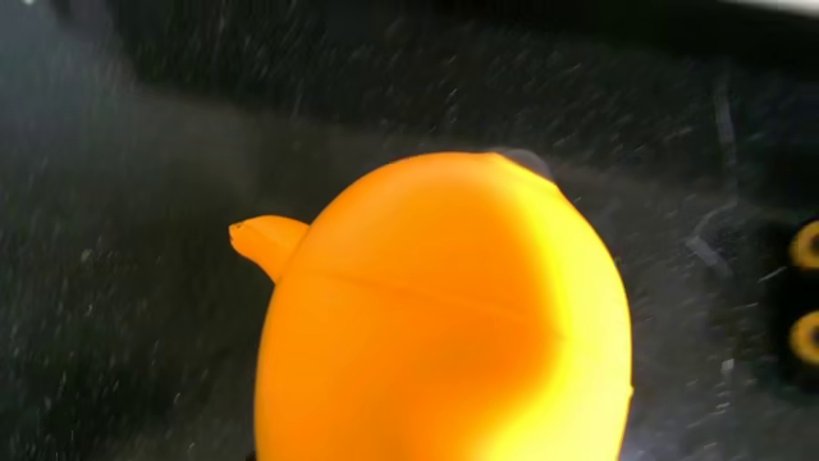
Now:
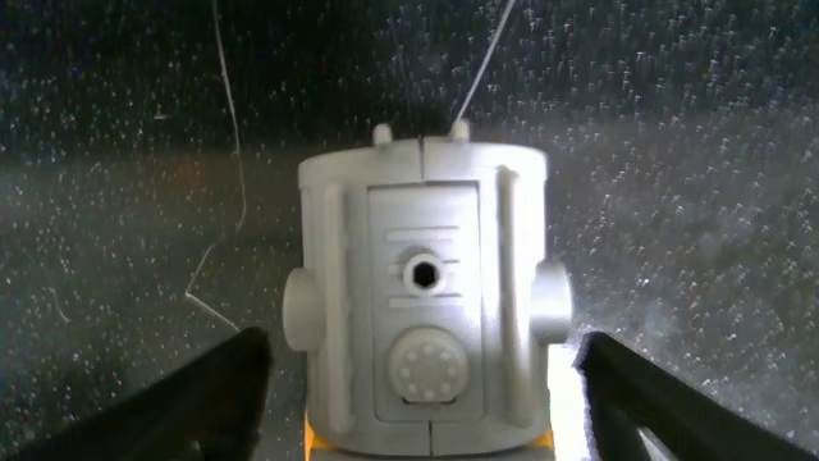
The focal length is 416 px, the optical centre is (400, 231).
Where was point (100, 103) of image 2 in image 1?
[653, 120]
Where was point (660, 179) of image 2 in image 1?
out of view
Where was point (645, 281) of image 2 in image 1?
out of view
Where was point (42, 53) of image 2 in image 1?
[620, 84]
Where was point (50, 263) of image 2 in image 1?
[612, 204]
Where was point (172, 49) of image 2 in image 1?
[700, 102]
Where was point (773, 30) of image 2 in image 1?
out of view
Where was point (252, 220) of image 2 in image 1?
[747, 210]
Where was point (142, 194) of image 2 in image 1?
[676, 178]
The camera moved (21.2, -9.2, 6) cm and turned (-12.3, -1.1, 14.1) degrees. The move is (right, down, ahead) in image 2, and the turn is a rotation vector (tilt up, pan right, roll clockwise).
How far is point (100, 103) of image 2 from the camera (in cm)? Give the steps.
Same point in image 1: (653, 120)
Lens distortion: small
Without the rotation = (653, 120) rotated by (12.3, 1.1, -14.1) degrees = (641, -54)
Shift in x = 641 - 100 = 541 px
Pixels from centre = 641 - 400 = 241 px
Depth = (focal length * move right - pixels from centre * move ahead) / shift = (416 * 21.2 - 241 * 6) / 541 = (8819.2 - 1446) / 541 = 7373.2 / 541 = 13.6 cm
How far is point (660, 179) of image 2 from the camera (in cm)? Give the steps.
Same point in image 1: out of view, so can't triangulate
Depth by eye ~ 12.7 cm
